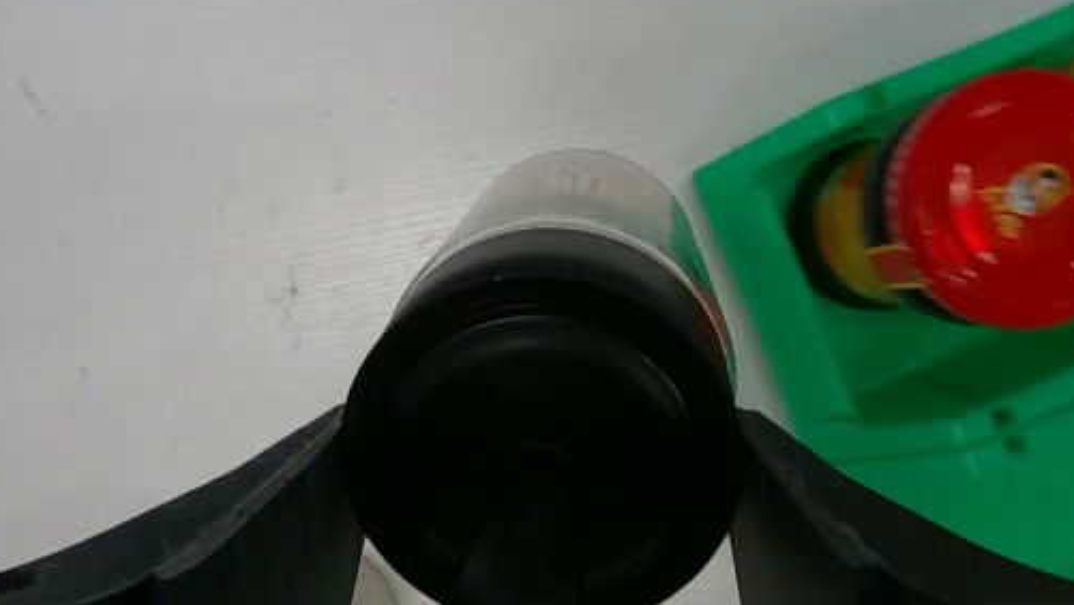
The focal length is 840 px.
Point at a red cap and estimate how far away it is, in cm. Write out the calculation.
Location: (1021, 198)
Edge pixels: (977, 79), (1062, 322)
Span in pixels = √((1062 - 977)² + (322 - 79)²) = 257 px
Actual span ≈ 6.5 cm
Depth = focal length × actual span / span in pixels = 840 × 6.5 / 257 = 21.2 cm
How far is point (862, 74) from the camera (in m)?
0.342
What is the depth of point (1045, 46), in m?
0.267
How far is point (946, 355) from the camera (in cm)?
34.2
